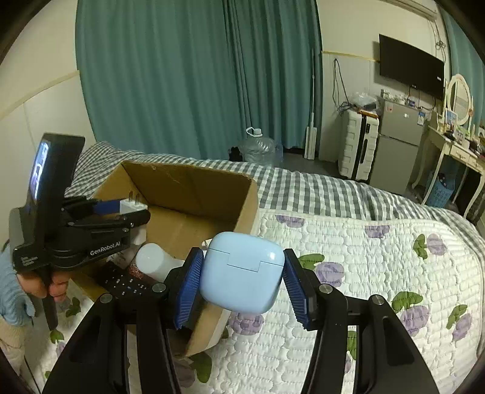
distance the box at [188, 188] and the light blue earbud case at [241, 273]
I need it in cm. Roughly 18 cm.
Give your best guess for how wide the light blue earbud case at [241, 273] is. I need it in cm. Approximately 5 cm.
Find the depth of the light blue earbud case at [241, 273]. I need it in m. Approximately 0.10 m.
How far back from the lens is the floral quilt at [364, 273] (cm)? I'd estimate 20 cm.
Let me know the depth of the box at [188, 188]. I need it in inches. 10 in, roughly.
